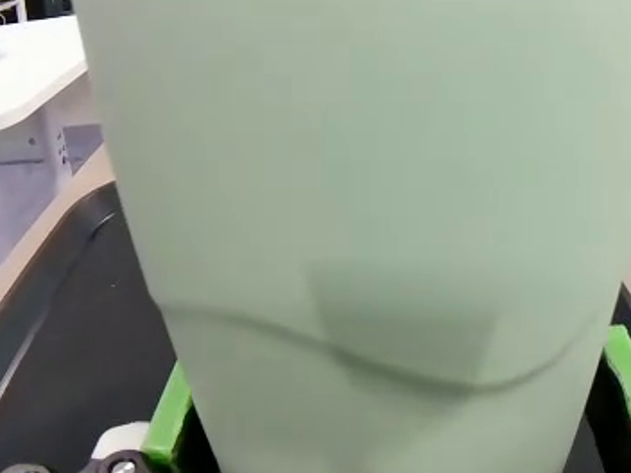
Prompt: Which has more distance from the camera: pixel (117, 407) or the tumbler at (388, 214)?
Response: pixel (117, 407)

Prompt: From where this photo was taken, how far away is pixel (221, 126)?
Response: ~6.4 centimetres

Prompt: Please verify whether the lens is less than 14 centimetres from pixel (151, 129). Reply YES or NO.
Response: YES

